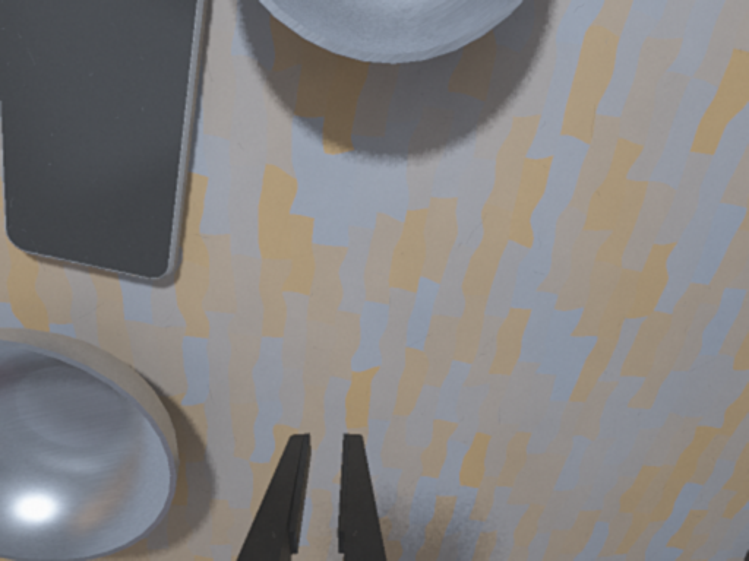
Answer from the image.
The lateral correction needed for the bowl at pixel (78,450) is to the left.
In the gripper's frame, the bowl at pixel (78,450) sits relative to its pointing line, up or down, at 11.8 centimeters down.
The lateral shift required before the jaws line up with the phone is 10.4 centimeters to the left.
